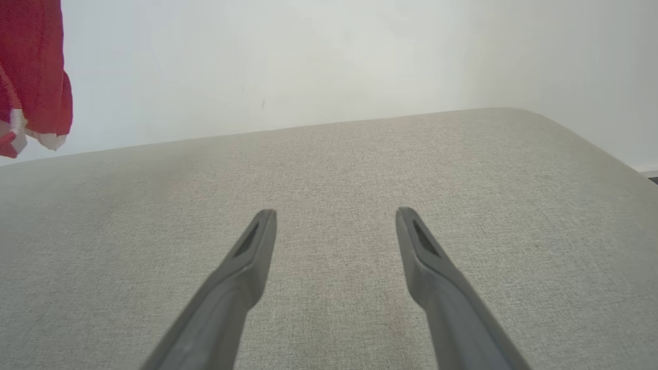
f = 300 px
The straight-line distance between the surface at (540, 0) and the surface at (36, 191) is eight hundred fifty-eight millimetres.
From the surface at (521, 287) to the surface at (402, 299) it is eighty-six millimetres.
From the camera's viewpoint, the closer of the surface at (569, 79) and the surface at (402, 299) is the surface at (402, 299).
